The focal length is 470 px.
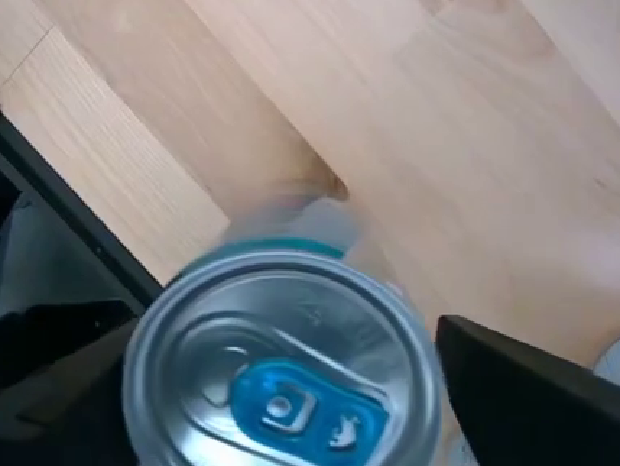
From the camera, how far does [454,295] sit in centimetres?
20.9

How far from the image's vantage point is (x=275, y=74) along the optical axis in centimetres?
19.2

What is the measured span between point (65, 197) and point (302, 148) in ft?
0.35

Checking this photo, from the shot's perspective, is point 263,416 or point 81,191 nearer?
point 263,416

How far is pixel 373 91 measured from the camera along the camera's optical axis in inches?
7.59

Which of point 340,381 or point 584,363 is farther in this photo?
point 584,363

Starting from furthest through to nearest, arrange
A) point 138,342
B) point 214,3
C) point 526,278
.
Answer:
point 526,278
point 214,3
point 138,342

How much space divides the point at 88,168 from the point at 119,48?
5.3 centimetres

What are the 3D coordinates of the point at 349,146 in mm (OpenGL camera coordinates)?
(15, 35, -197)

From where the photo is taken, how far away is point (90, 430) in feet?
0.21

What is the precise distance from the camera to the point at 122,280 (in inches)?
8.13

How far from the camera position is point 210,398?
0.09 m

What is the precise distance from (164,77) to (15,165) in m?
0.08

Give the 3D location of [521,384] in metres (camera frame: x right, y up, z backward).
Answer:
(0.035, -0.025, -0.081)

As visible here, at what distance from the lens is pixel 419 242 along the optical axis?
204mm

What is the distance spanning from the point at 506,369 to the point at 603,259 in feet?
0.49

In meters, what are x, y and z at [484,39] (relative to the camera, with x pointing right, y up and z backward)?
(0.067, 0.074, -0.189)

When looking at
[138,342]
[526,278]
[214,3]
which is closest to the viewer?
[138,342]

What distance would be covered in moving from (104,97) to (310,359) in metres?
0.16

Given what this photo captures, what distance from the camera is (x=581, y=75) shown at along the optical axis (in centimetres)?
19.2

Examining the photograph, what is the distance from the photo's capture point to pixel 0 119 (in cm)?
19.5

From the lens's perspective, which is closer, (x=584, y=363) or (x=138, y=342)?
(x=138, y=342)
